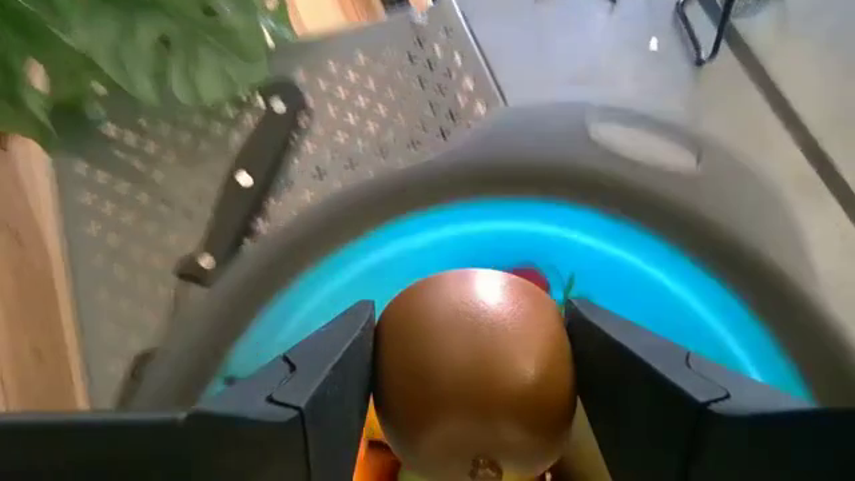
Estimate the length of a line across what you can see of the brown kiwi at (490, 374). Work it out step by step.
True size ≈ 4.2 cm
Edge pixels: (376, 374), (573, 374)
Apparent size = 573 - 376 = 197 px
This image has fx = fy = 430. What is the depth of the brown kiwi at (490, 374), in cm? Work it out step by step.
Depth = focal length · true size / apparent size = 430 · 4.2 / 197 = 9.2 cm
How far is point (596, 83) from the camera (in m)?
1.392
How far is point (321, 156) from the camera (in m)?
0.202
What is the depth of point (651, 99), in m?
1.381
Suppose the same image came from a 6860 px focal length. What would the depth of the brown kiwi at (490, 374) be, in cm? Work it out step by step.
Depth = focal length · true size / apparent size = 6860 · 4.2 / 197 = 146.3 cm
